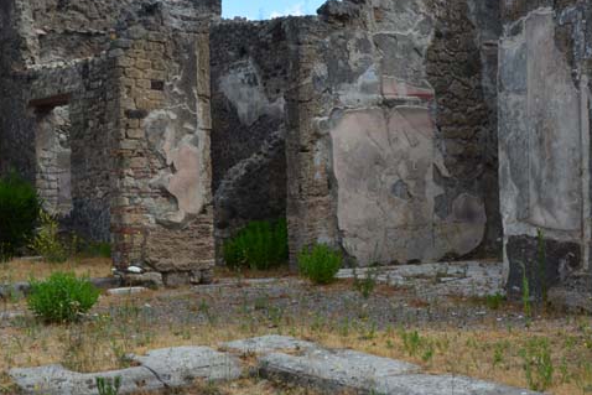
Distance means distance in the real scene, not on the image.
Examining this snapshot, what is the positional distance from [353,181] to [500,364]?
6.10m

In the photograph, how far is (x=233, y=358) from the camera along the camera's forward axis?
6.28m

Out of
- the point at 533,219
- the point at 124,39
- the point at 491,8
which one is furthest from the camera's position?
the point at 491,8

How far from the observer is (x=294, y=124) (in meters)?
11.4

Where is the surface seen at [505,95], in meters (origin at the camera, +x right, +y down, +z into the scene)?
(1.88, -0.91, 8.73)

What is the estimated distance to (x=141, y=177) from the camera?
10.4 m

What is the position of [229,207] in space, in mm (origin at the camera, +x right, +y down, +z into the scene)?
(-831, 122, 12605)

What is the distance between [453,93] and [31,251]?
621cm

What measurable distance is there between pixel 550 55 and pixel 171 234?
14.7 ft

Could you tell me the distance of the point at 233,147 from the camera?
13.8 meters

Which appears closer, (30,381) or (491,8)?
(30,381)

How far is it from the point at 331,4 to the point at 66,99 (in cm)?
480

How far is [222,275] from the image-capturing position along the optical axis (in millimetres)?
11644

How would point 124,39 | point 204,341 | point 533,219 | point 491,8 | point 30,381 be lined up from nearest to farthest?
point 30,381 → point 204,341 → point 533,219 → point 124,39 → point 491,8

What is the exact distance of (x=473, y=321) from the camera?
7.75 m

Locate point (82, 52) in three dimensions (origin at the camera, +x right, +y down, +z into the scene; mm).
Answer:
(-3602, -2458, 16955)

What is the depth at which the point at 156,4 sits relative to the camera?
35.0ft

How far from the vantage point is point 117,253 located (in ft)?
34.3

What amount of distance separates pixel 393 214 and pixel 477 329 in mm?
4866

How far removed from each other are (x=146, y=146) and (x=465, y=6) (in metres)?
4.69

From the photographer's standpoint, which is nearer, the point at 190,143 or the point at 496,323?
the point at 496,323

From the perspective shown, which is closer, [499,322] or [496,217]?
[499,322]

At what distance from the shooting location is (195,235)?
10.7 metres
